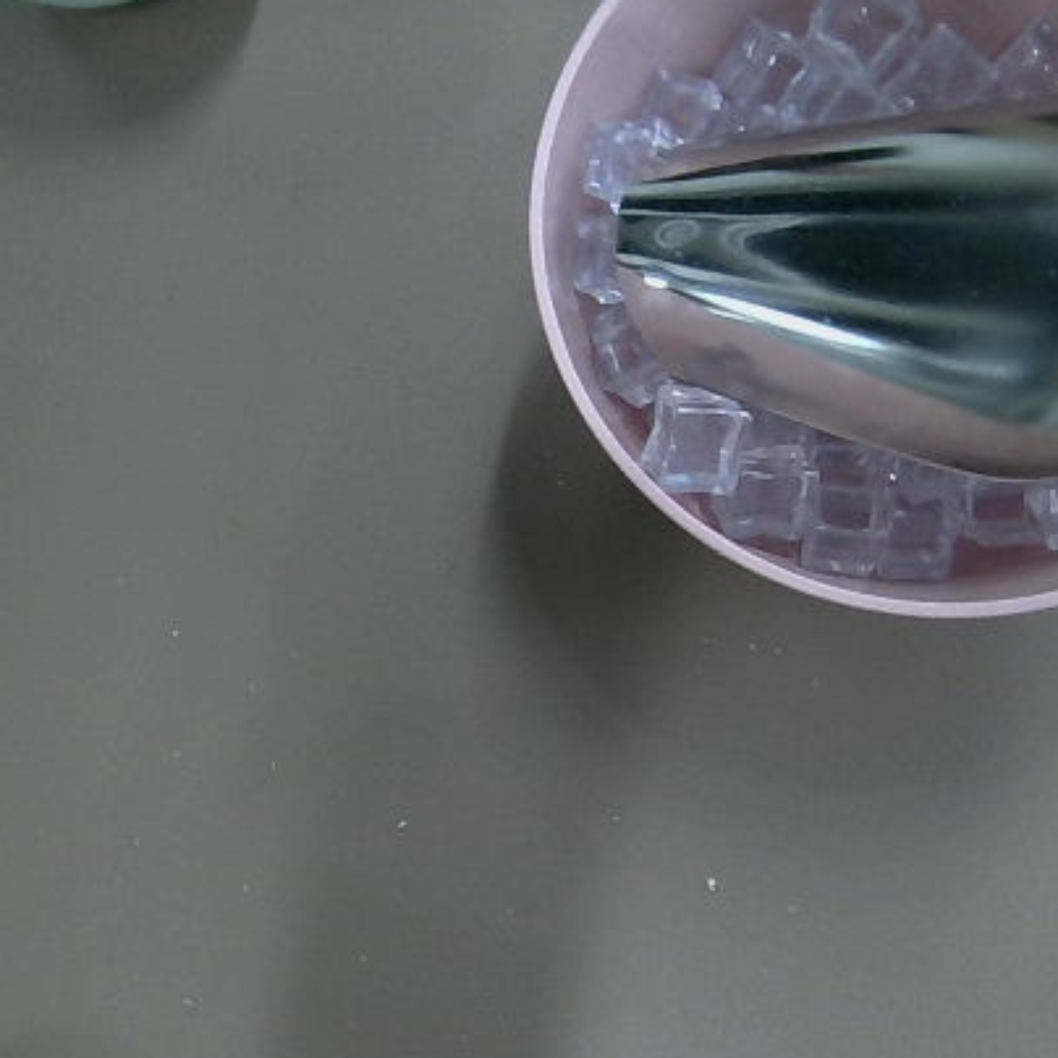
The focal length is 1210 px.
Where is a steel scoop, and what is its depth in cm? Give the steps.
Pixel: (996, 294)
Endpoints: (974, 116), (998, 474)
Span in the image = √((998 − 974)² + (474 − 116)²) = 359 px
Real span ≈ 8.5 cm
Distance from the camera = focal length × real span ÷ span in the image = 1210 × 8.5 ÷ 359 = 28.6 cm
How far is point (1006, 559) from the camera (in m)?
0.332
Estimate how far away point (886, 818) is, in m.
0.374
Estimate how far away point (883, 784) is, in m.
0.375
